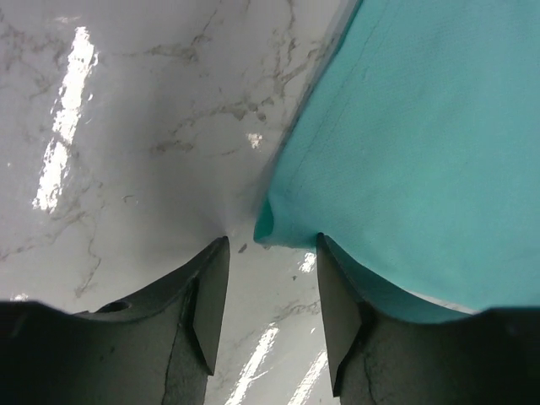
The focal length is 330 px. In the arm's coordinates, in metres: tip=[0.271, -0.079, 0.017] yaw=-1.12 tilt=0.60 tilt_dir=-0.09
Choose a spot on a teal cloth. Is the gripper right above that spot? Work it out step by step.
Teal cloth: at (409, 162)
Where the gripper would land: (266, 238)
Gap right in the picture ≈ 0.077 m
Gap up in the picture ≈ 0.029 m
Picture right, in the arm's axes = (cos(yaw), sin(yaw)) = (cos(-1.12), sin(-1.12)) = (0.436, -0.900)
Picture up, in the arm's axes = (-sin(yaw), cos(yaw)) = (0.900, 0.436)
Move = gap right * picture right + gap up * picture up = 0.077 * (0.436, -0.900) + 0.029 * (0.900, 0.436) = (0.060, -0.057) m
New position = tip + move = (0.271, -0.079) + (0.060, -0.057) = (0.331, -0.136) m
Length of the move = sqrt(0.060^2 + (-0.057)^2) = 0.083 m
Lined up (within 0.02 m)? 0.083 >= 0.02, so no
